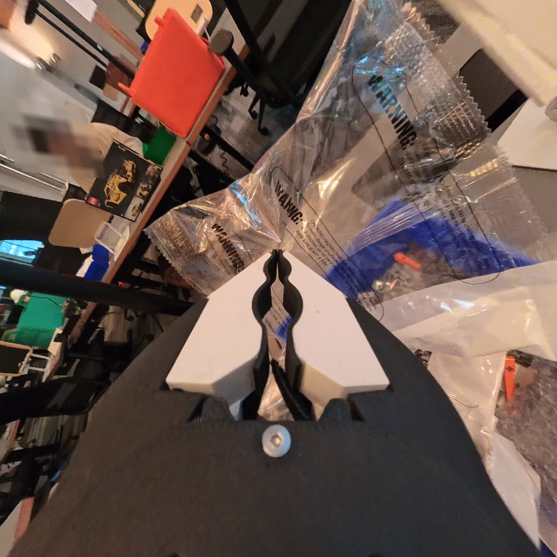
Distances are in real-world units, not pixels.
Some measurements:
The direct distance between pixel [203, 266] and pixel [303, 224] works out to 7.6cm.
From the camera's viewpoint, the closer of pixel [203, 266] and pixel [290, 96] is pixel [203, 266].
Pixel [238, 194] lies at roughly 15.0cm from the camera.
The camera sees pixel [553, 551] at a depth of 17.4cm.
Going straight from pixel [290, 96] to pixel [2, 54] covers 635.1cm.
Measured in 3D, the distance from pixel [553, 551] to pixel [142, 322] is 309.8cm.
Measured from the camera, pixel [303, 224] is 14.9cm away.
